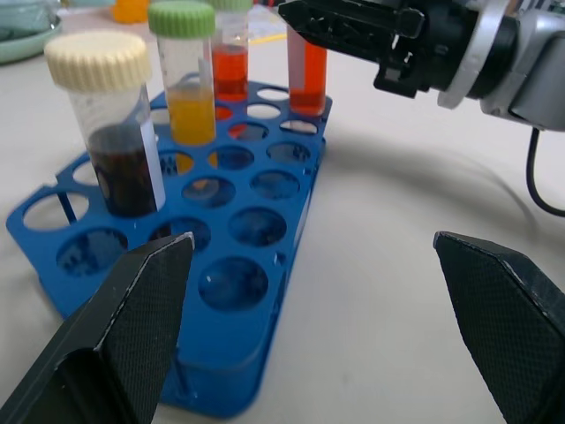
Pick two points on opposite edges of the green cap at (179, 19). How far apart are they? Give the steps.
Actual size ≈ 3.4 cm
Opposite edges: (148, 19), (214, 19)
Size in pixels = 214 - 148 = 66 px
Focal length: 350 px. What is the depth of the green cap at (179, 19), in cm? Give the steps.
Depth = focal length · actual size / size in pixels = 350 · 3.4 / 66 = 18.0 cm
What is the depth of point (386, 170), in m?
0.288
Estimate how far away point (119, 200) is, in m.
0.163
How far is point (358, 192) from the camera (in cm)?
26.3
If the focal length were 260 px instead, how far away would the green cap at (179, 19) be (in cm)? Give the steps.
Depth = focal length · actual size / size in pixels = 260 · 3.4 / 66 = 13.4 cm
